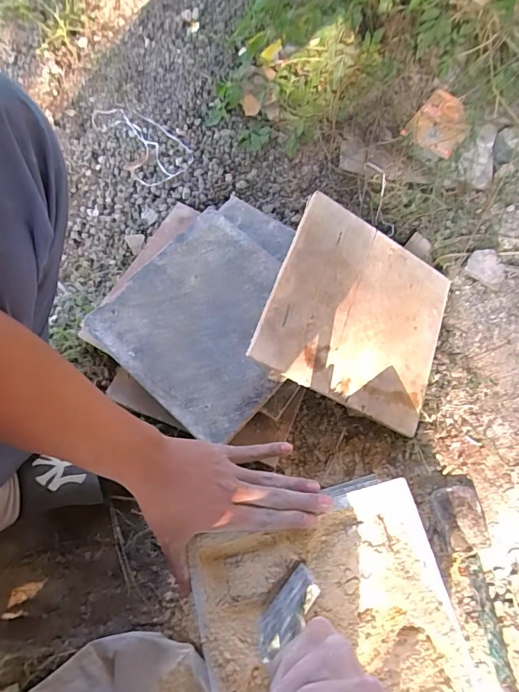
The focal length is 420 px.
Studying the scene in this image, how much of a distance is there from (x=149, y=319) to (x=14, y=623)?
40.2 centimetres

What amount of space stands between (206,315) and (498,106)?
596 mm

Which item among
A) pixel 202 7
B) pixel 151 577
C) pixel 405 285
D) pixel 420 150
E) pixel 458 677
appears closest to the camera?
pixel 458 677

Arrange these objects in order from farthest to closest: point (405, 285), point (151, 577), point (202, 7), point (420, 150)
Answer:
point (202, 7)
point (420, 150)
point (405, 285)
point (151, 577)

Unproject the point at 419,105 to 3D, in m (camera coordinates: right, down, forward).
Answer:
(0.263, -0.395, 0.685)

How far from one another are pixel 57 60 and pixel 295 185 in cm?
47.4

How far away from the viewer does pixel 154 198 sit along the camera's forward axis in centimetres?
67.3

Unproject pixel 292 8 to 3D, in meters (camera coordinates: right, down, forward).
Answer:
(0.059, -0.606, 0.751)

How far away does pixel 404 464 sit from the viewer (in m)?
0.552

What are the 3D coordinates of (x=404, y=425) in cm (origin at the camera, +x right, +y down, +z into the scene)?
(19.0, 10.4, 54.7)

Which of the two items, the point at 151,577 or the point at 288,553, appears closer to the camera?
the point at 288,553

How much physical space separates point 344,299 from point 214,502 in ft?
0.973

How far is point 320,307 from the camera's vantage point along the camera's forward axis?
1.716ft

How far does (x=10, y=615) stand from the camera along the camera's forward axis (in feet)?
1.665

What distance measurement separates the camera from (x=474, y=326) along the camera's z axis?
2.011 ft

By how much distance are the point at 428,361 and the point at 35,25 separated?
86.7 centimetres

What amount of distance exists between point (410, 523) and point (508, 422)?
0.260 meters

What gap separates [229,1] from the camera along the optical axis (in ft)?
2.545

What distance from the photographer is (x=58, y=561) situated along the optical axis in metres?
0.526

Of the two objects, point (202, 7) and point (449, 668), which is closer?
point (449, 668)

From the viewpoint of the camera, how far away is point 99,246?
65.7 centimetres

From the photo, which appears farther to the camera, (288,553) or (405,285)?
(405,285)

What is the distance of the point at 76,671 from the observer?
483 millimetres
